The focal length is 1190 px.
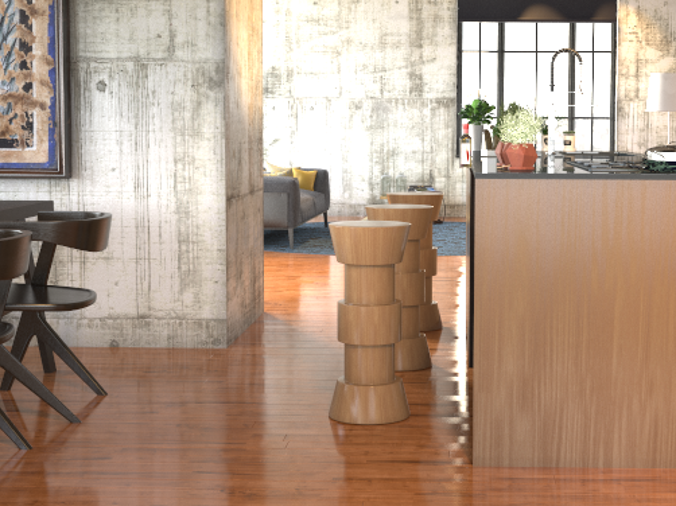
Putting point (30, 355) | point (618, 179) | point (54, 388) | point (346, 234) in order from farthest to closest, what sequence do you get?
point (30, 355)
point (54, 388)
point (346, 234)
point (618, 179)

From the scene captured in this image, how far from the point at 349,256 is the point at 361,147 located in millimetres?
13101

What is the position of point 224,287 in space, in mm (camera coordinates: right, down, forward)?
(-732, 220, 7826)

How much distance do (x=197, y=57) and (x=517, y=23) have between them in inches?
458

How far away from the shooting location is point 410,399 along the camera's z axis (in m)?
6.38

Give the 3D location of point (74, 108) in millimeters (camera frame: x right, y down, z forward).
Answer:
(-1684, -933, 7797)

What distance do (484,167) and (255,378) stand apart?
82.9 inches

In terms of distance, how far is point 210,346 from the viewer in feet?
25.9

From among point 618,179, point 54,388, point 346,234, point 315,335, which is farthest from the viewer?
point 315,335

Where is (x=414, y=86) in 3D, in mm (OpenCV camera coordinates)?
(1194, -2611, 18624)

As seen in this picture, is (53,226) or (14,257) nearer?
(14,257)

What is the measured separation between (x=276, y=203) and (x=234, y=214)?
5832mm

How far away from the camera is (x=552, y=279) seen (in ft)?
16.4

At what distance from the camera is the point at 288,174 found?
14.2m

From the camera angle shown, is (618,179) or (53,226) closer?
(618,179)

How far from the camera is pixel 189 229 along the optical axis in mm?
7807

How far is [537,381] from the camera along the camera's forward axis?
5.05 metres

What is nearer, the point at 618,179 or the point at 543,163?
the point at 618,179

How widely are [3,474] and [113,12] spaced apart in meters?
3.57

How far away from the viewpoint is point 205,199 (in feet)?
25.5

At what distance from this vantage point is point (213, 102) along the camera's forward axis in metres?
7.70

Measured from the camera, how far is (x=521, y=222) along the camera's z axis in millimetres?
4982

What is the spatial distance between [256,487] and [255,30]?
470cm
